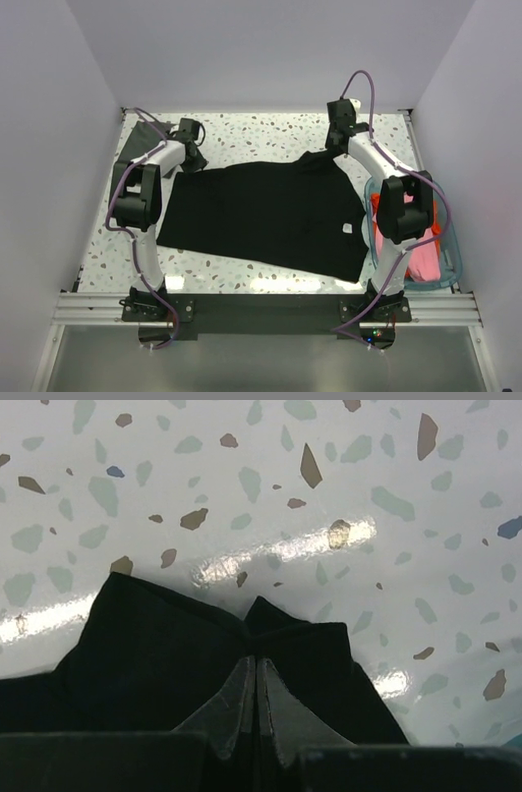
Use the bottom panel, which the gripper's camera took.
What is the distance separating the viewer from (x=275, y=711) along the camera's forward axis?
96mm

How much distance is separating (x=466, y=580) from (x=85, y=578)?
0.805ft

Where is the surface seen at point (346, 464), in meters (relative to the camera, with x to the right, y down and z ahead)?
(0.053, -0.082, 0.254)

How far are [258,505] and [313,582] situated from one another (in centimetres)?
6.0

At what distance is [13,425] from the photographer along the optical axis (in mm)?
251

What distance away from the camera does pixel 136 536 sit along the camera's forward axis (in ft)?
0.837

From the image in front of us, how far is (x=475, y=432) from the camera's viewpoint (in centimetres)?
25.4

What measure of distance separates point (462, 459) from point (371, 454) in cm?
5.7

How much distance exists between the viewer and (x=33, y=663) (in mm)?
258

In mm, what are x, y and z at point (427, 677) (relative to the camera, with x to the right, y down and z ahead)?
(110, 54, 261)

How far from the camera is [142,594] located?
0.254 m

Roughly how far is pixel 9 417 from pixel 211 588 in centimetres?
16.3

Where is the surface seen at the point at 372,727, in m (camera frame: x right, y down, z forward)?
(0.076, 0.089, 0.268)

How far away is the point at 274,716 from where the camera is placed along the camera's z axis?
0.093 meters

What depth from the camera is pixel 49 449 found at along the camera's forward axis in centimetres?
25.2

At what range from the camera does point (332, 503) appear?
25.5cm

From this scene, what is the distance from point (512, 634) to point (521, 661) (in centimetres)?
2.0

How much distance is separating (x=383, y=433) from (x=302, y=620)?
4.97 inches
